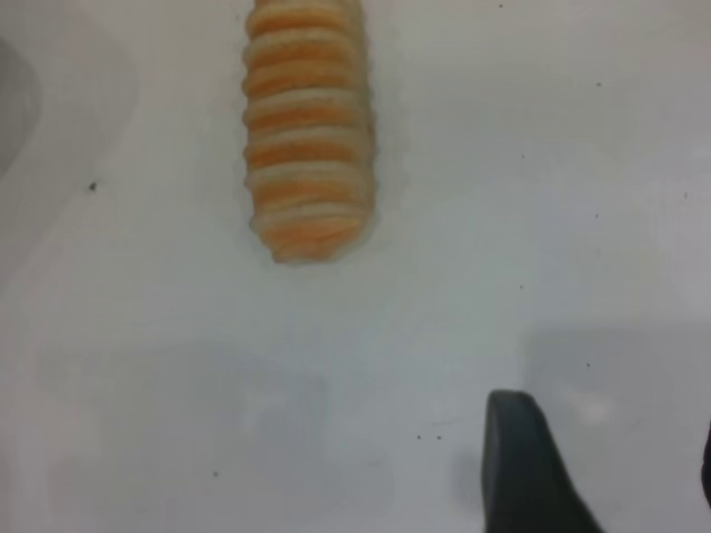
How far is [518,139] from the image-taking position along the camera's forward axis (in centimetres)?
33.8

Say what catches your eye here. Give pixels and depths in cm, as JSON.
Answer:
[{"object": "bread", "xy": [309, 133], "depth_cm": 31.6}]

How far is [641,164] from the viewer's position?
0.325 metres

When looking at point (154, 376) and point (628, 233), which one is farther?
point (154, 376)

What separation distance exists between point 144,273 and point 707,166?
11.24 inches

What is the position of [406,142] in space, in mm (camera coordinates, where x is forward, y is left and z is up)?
(348, -29, 67)

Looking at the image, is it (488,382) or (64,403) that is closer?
(488,382)

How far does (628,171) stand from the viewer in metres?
0.325

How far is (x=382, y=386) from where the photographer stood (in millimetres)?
331

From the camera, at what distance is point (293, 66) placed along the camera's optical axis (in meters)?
0.323

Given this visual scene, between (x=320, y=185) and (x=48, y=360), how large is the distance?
0.181 meters

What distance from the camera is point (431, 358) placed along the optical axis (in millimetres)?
329

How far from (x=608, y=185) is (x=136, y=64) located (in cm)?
26.3

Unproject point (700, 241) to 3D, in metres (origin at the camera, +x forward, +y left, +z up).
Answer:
(0.315, -0.162, 0.014)

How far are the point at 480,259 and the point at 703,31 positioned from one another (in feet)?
0.503

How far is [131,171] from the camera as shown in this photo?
376mm

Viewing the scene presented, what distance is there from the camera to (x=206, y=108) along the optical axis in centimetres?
37.3
